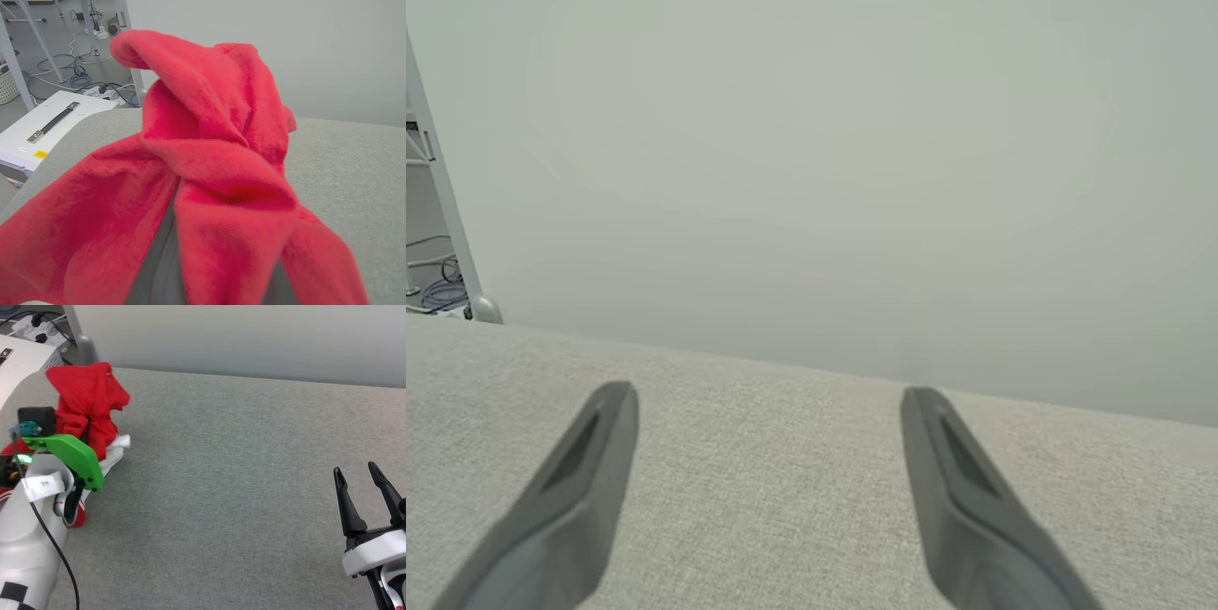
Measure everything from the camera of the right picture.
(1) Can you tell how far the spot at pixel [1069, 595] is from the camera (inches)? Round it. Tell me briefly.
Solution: It's 3 in away.
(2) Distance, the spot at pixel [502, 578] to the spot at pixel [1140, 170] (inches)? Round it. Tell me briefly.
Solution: Approximately 22 in.
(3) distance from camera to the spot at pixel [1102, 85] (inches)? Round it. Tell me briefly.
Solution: The spot at pixel [1102, 85] sits about 20 in away.
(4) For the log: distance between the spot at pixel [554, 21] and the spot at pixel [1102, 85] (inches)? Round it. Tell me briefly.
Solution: About 19 in.
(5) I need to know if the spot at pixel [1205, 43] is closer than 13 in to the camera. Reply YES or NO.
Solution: NO
